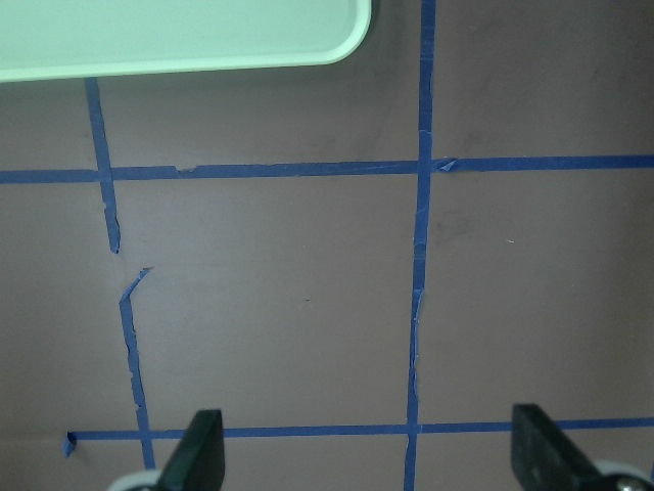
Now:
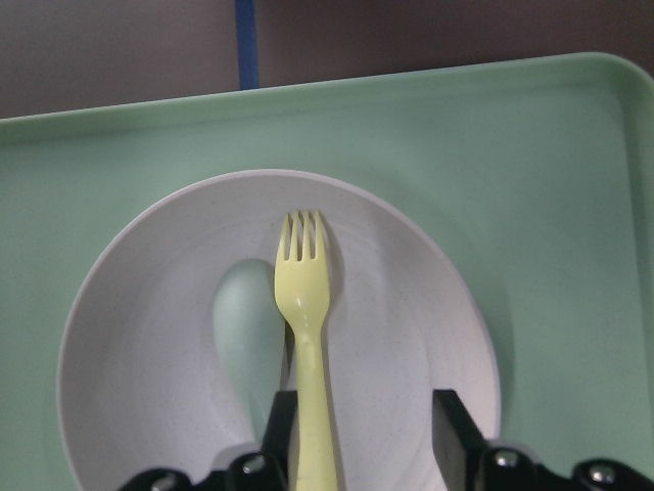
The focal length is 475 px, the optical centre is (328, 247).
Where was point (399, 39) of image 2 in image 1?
out of view
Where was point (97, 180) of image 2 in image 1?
out of view
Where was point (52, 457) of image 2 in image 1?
out of view
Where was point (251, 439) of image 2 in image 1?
on the gripper
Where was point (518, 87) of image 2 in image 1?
out of view
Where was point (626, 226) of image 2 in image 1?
out of view
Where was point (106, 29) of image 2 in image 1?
out of view
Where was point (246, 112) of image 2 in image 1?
out of view
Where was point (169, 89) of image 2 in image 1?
out of view
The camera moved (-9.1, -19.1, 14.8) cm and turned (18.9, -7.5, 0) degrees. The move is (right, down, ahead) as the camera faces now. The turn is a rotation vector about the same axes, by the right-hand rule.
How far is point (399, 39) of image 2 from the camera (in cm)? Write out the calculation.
Same point in image 1: out of view, so can't triangulate
Estimated depth ≈ 22.9 cm
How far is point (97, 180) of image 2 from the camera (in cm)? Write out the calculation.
Same point in image 1: out of view, so can't triangulate
Estimated depth ≈ 24.6 cm
